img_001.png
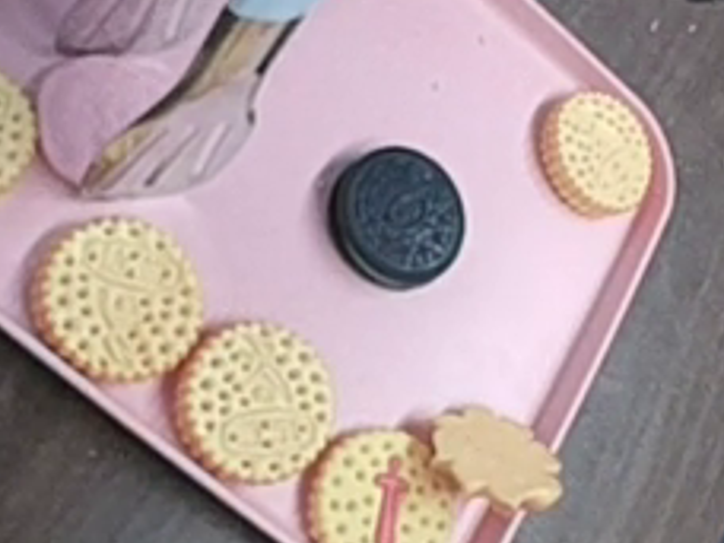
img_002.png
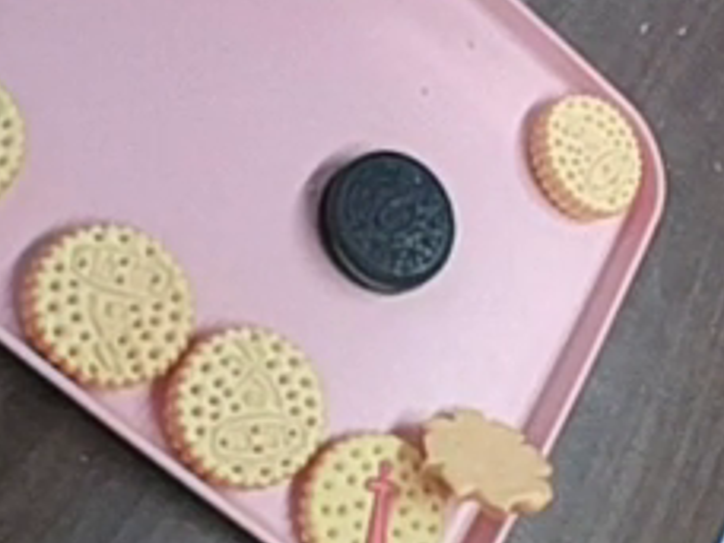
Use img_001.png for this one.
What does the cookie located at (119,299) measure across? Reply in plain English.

A gripper closing on the cookie located at (119,299) needs an opening of about 49 millimetres.

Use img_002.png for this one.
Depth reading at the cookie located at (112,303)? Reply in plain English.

Seen from the camera, the cookie located at (112,303) lies at a depth of 299 millimetres.

